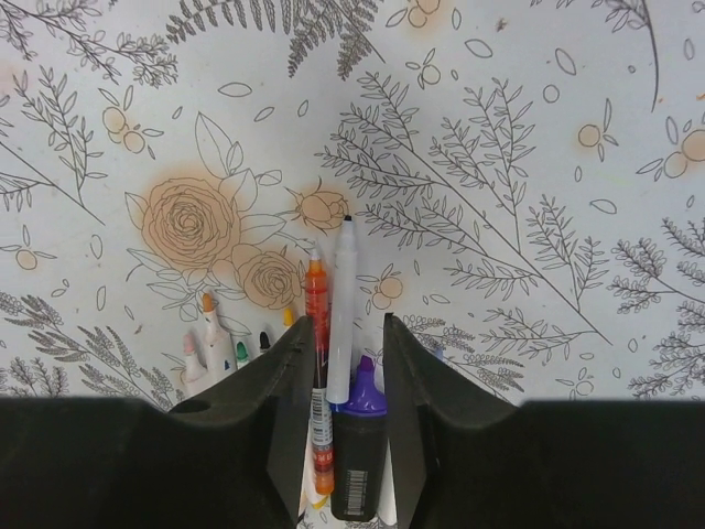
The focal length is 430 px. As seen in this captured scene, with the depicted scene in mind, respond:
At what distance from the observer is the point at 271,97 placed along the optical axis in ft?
0.531

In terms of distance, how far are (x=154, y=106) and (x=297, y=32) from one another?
0.201ft

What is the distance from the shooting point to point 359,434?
19.9 cm

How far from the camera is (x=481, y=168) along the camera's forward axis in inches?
6.65

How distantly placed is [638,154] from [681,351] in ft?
0.313

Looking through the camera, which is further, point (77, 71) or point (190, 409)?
point (77, 71)

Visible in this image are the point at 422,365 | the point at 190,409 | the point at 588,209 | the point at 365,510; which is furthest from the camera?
the point at 365,510

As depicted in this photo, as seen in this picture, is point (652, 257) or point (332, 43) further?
point (652, 257)

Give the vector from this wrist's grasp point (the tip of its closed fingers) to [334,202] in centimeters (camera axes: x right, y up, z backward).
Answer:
(-0.6, 4.6, -2.6)

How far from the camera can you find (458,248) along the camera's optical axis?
7.12 inches

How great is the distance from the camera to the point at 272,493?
71mm

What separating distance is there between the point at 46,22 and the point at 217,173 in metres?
0.078

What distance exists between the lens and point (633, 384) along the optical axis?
0.202 meters

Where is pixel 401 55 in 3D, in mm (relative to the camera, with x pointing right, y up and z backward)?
(18, 77, -156)

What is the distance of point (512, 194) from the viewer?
0.172 meters

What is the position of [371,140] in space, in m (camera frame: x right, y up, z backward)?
(0.007, 0.049, -0.166)

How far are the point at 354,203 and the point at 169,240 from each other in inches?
3.16

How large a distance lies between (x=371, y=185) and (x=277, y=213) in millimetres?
40

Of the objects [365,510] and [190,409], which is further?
[365,510]

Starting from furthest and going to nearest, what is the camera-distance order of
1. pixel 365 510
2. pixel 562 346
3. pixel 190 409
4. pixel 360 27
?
pixel 365 510
pixel 562 346
pixel 360 27
pixel 190 409

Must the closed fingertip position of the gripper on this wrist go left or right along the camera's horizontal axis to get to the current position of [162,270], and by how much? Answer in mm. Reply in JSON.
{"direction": "left", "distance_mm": 82}

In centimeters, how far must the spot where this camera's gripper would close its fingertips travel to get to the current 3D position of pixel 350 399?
5.9

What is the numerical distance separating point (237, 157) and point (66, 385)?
14.5cm

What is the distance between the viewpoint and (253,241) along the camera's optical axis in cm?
18.2

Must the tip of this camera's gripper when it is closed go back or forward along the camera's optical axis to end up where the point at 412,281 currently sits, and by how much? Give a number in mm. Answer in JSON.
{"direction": "forward", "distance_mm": 37}

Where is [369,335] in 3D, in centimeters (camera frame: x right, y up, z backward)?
(0.8, -3.0, -19.6)

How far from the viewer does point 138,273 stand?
0.189 m
